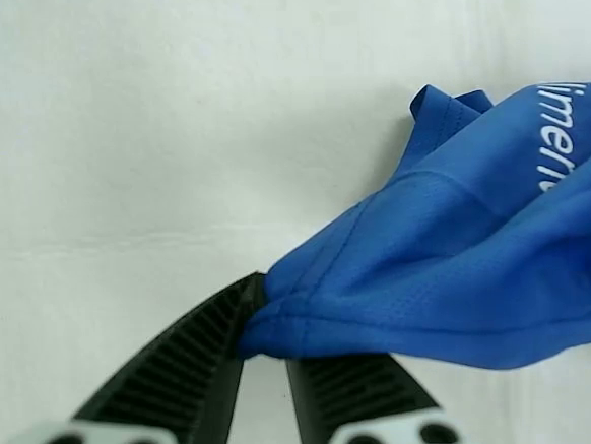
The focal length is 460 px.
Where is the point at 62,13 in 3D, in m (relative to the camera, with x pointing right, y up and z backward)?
(-0.169, 0.151, -0.334)

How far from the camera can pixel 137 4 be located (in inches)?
12.30

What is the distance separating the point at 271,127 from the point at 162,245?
111mm

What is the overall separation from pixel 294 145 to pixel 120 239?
0.145m

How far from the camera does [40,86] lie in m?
0.344

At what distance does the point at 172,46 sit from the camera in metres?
0.305

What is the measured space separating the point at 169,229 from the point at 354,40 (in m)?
0.169

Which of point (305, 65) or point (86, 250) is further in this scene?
point (86, 250)

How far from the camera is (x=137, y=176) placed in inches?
12.55

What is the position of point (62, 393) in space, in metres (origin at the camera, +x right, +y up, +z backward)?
(-0.179, -0.131, -0.351)

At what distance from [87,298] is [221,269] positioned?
0.375 feet

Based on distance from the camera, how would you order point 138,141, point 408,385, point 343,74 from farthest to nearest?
point 138,141 → point 343,74 → point 408,385

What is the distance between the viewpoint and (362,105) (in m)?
0.265

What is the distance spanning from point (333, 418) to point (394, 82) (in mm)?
212

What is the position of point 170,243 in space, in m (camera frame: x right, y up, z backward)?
(-0.086, -0.015, -0.313)

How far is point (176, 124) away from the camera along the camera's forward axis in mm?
307

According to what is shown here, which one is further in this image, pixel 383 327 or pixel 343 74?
pixel 343 74

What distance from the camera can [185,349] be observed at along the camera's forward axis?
0.104 metres

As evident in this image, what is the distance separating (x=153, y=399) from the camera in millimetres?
88

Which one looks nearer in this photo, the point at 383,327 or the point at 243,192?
the point at 383,327

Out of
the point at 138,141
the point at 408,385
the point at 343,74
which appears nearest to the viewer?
the point at 408,385

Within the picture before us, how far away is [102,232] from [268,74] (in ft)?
0.540

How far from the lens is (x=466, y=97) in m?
0.236
